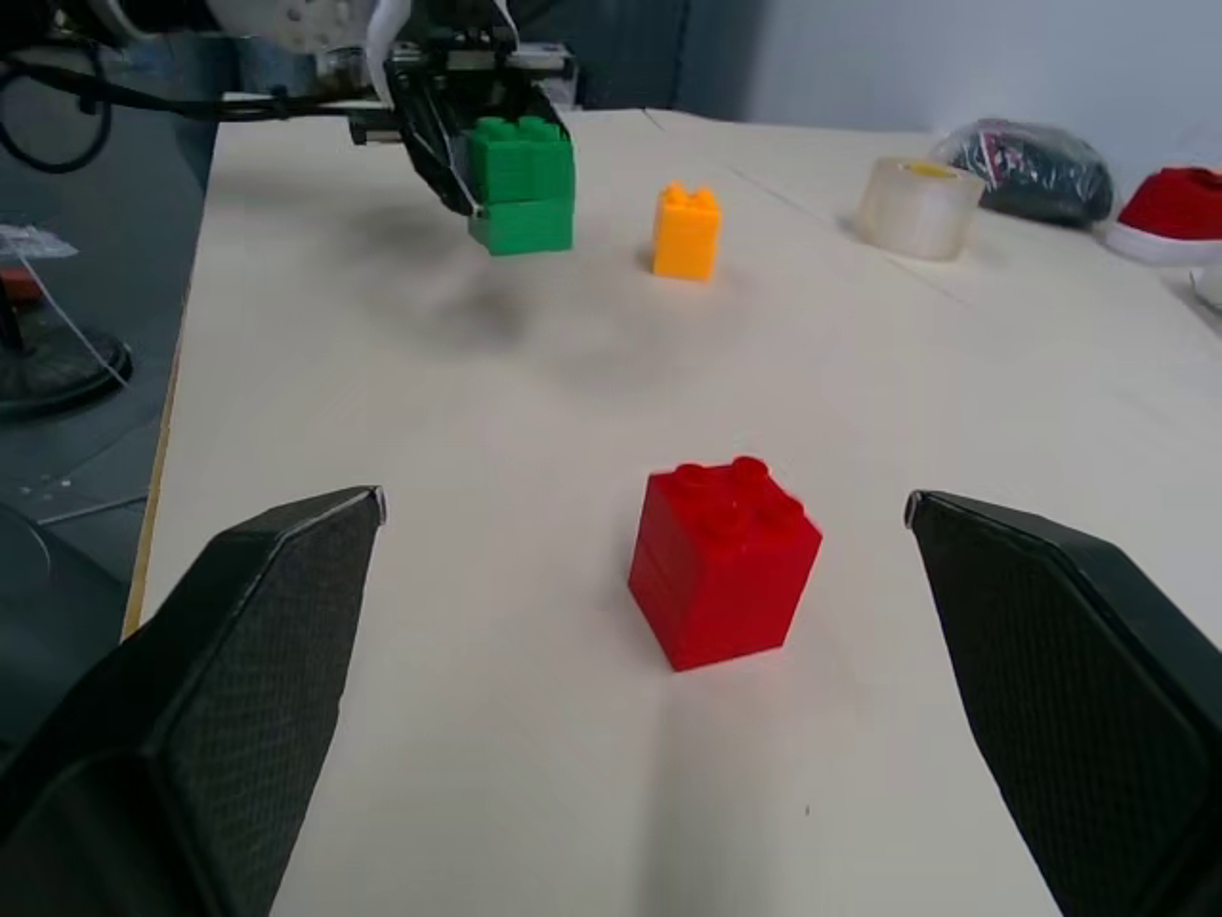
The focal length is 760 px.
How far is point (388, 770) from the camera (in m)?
0.15
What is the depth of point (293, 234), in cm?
38.7
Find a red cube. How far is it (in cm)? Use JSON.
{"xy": [728, 545], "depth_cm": 16.3}
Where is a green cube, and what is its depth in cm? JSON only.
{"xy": [524, 228], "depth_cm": 27.7}
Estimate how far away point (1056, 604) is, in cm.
7.0
